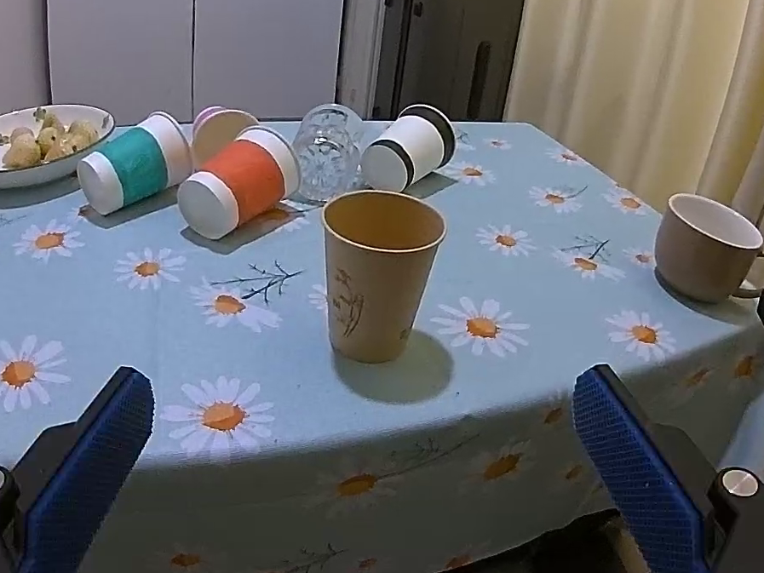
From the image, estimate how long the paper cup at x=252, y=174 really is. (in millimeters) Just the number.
107

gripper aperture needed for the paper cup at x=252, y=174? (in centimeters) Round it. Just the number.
6

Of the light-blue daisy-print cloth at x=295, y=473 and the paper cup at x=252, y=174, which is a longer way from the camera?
paper cup

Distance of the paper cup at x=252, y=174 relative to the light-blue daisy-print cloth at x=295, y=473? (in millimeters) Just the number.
242

